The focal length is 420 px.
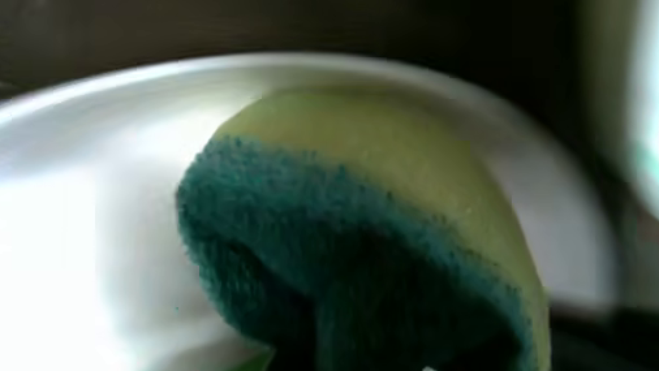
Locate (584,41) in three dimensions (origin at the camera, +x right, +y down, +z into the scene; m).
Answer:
(0.065, -0.037, 0.103)

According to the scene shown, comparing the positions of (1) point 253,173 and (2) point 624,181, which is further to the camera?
(2) point 624,181

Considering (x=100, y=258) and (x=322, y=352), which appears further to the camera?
(x=100, y=258)

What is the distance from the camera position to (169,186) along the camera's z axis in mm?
86

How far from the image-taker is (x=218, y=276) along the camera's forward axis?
80mm

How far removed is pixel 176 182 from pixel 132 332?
0.140 ft

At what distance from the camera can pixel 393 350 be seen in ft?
0.227

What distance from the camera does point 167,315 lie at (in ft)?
0.336

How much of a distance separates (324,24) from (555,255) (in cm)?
10.3

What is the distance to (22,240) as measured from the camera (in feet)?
0.279

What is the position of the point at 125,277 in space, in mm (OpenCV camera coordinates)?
(-45, 20, 96)

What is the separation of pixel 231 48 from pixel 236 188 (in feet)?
0.083

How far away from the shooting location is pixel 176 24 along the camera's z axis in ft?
0.234

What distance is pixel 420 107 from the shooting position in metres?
0.093

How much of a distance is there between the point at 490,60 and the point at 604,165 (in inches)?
2.30

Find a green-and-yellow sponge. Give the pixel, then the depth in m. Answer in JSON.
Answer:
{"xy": [358, 232], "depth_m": 0.068}

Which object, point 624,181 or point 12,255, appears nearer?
point 12,255

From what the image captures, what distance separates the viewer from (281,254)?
74 mm
